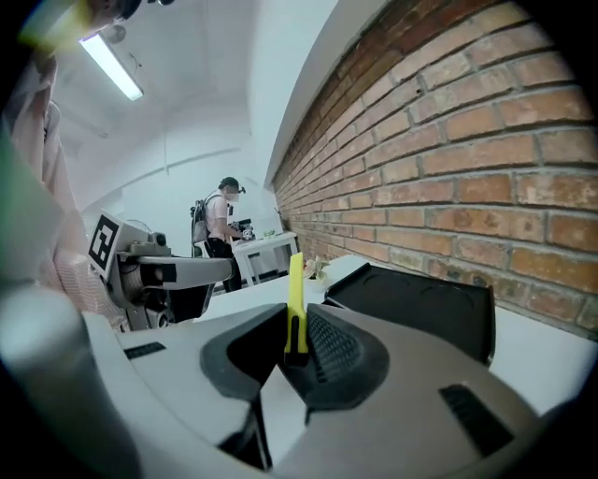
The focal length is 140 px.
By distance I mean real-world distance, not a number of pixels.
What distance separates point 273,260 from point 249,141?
77.37 inches

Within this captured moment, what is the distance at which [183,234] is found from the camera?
1.796 m

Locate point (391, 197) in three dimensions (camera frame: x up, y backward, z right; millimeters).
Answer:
(107, -340, 250)

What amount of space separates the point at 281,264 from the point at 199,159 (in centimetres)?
211.9

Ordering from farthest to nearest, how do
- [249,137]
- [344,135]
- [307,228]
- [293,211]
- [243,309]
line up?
[249,137], [293,211], [307,228], [344,135], [243,309]

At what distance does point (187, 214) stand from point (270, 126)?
6.157ft

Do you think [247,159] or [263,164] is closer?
[263,164]

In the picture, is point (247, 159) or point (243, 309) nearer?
point (243, 309)

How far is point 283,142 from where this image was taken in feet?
2.710

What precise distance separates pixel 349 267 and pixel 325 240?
0.344 meters

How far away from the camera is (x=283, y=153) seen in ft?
3.361

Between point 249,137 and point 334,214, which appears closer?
point 334,214

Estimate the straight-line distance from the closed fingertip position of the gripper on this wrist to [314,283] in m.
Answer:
0.265

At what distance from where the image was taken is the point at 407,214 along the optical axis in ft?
1.004

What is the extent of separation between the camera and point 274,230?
1409mm

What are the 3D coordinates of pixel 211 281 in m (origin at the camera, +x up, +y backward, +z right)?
(-0.047, -0.131, -0.095)

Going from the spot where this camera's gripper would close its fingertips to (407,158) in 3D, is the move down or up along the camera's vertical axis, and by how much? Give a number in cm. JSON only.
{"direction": "up", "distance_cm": 24.0}

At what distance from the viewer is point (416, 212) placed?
11.12 inches

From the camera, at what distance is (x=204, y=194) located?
1.849 meters

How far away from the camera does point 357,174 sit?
0.442 m

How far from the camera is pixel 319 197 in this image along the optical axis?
0.750 metres

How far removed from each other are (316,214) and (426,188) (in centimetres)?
63.4

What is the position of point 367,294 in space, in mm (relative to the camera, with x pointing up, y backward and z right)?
(-95, -211, 111)

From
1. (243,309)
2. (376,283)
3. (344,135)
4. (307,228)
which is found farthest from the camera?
(307,228)

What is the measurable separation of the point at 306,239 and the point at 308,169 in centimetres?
53.7

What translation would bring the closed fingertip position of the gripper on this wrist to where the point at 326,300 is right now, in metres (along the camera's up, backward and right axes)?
(-0.058, -0.122, 0.051)

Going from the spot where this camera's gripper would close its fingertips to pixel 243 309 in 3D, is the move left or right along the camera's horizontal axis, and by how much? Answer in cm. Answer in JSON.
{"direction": "left", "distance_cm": 15.5}
